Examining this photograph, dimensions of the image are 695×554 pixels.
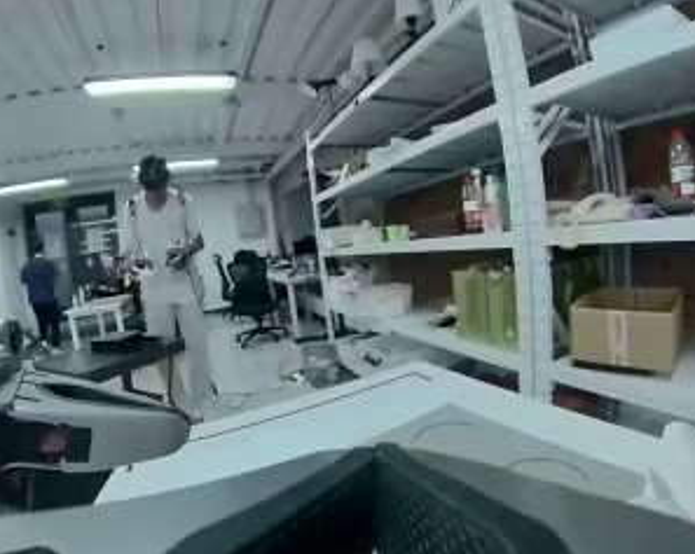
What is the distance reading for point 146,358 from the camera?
1582 mm

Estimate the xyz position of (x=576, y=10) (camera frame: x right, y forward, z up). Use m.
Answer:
(0.856, 0.998, 1.026)

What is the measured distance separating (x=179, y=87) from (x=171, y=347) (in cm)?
211.6

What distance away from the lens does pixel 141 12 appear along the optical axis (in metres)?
2.008

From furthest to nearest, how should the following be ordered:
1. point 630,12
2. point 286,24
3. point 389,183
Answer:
point 286,24
point 389,183
point 630,12

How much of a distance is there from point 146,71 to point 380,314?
3.033 meters

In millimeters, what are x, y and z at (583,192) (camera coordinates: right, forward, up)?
(1041, 1352, 376)

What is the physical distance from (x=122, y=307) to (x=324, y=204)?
2.421 metres

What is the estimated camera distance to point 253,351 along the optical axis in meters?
3.766

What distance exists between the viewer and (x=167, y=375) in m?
1.813

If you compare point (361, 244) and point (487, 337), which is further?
point (361, 244)

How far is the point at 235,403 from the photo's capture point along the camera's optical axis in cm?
249.2

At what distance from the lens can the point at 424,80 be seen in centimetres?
165.7

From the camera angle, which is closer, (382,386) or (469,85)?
(382,386)

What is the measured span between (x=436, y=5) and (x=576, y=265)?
1.215m

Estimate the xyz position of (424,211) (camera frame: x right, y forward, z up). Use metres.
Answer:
(0.561, 2.518, 0.481)

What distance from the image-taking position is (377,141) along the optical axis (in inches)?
107.63

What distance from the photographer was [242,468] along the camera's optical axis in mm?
409

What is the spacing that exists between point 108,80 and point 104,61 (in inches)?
20.53

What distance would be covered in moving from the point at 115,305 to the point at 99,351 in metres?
1.847

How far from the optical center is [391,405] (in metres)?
0.541

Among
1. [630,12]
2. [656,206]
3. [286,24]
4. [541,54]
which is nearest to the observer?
[656,206]

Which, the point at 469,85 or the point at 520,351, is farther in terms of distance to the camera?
the point at 469,85
